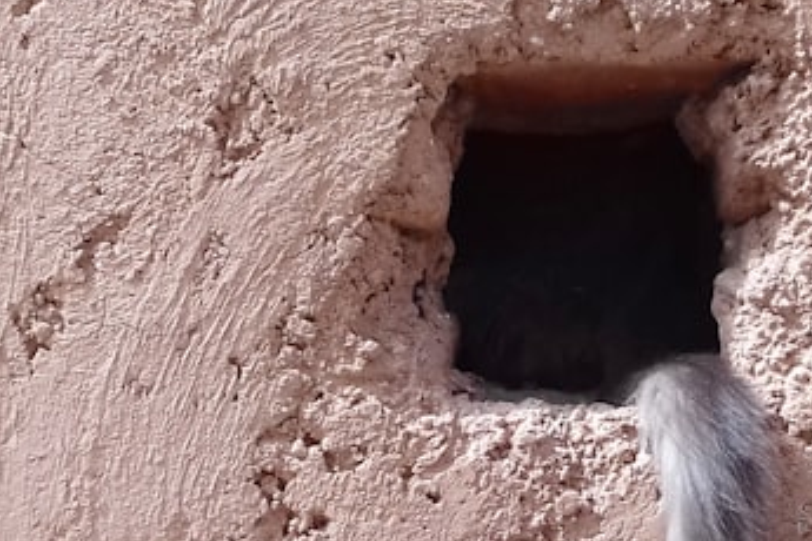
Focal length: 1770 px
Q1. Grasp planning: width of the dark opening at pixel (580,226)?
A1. 12 centimetres

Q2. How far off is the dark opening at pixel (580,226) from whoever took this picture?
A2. 81 centimetres

